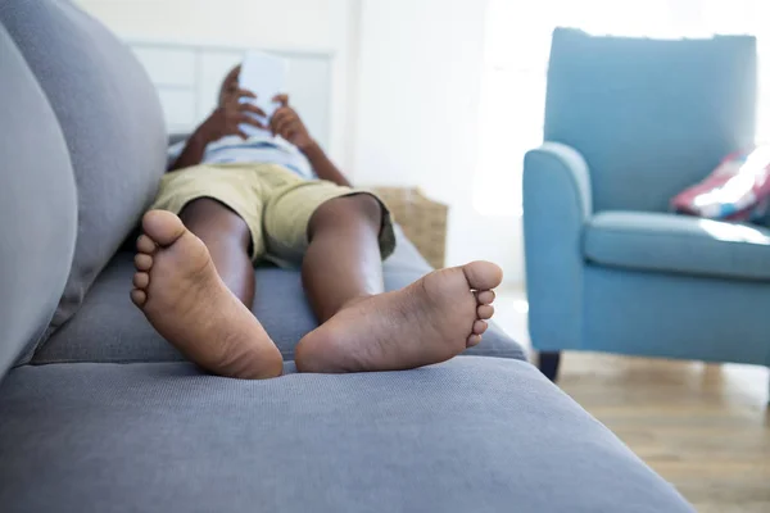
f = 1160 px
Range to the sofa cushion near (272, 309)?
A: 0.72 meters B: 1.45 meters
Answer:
B: 1.45 meters
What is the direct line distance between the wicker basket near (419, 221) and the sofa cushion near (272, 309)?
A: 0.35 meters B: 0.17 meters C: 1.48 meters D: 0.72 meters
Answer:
C: 1.48 meters
